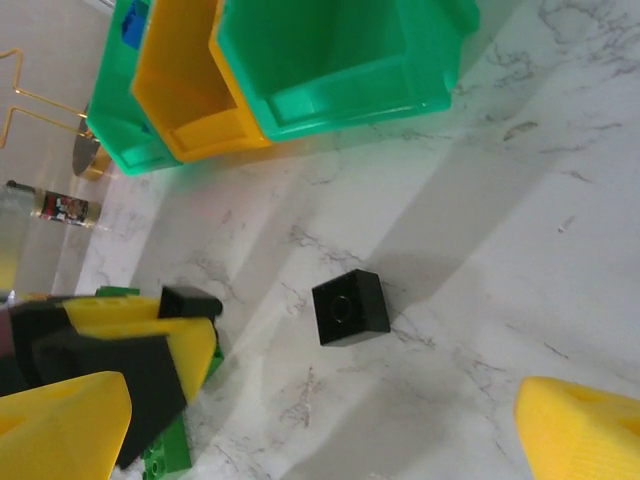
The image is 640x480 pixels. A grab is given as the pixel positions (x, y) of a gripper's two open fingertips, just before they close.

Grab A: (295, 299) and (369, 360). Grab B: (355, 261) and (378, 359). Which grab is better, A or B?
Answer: B

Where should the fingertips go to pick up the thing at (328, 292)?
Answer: [[312, 327], [418, 290]]

